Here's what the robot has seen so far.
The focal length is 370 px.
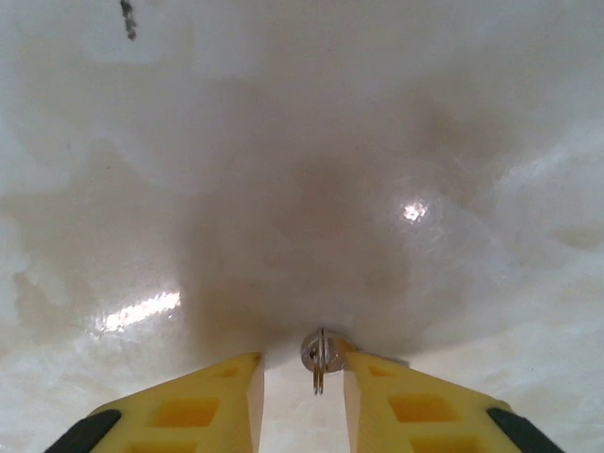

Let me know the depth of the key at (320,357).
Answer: It's roughly 9.3 centimetres from the lens.
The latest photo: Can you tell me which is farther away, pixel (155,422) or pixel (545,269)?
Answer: Looks like pixel (545,269).
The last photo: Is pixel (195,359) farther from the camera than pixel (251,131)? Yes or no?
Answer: Yes.
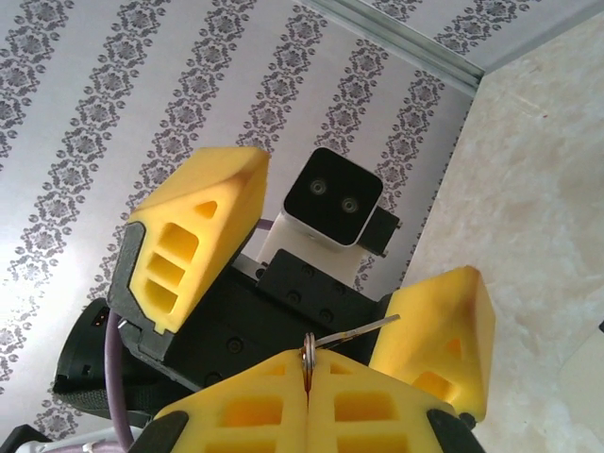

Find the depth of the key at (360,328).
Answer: It's 14.1 centimetres away.
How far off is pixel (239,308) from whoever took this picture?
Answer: Its depth is about 15.4 centimetres.
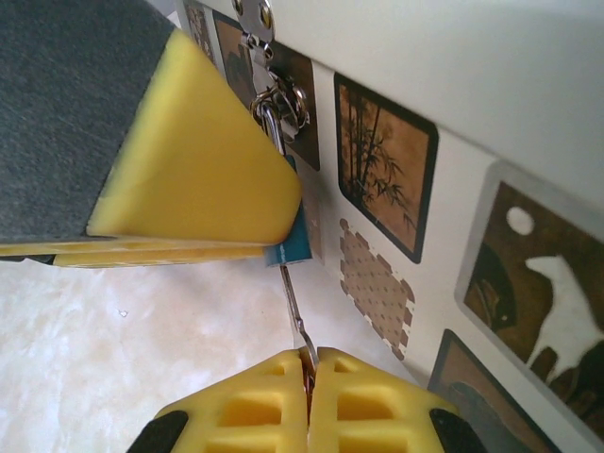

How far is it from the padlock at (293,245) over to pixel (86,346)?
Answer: Looks like 17.6 centimetres.
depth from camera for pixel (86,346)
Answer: Close to 20.1 centimetres.
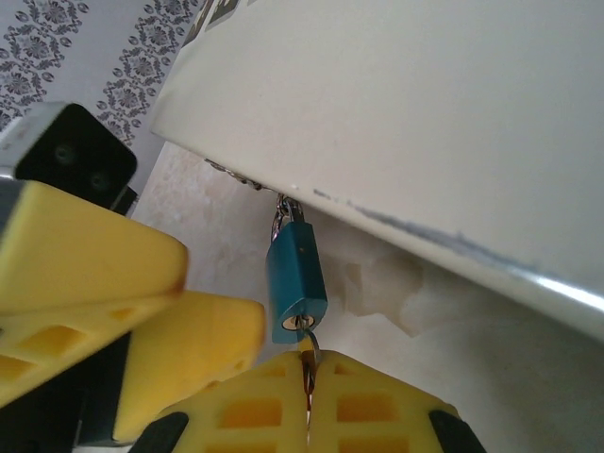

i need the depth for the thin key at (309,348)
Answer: Its depth is about 8.7 centimetres.
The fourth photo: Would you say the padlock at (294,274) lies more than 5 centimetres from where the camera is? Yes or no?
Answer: Yes.
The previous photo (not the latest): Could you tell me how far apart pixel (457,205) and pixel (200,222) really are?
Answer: About 4.0 centimetres, straight-line.
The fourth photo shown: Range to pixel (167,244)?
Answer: Looks like 8.7 centimetres.
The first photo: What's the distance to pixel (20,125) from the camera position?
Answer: That's 7.0 centimetres.
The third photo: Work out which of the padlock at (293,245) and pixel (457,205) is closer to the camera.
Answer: That would be pixel (457,205).
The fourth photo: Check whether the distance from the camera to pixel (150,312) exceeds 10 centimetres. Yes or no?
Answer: No.
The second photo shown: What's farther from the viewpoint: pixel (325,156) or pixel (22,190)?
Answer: Pixel (22,190), I'd say.
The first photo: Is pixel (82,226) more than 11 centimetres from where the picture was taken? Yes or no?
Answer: No.
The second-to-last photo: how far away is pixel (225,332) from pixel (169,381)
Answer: About 3.3 centimetres.
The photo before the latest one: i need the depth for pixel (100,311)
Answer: Roughly 21.3 centimetres.
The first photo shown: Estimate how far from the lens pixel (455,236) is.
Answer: I'd say 8.5 centimetres.
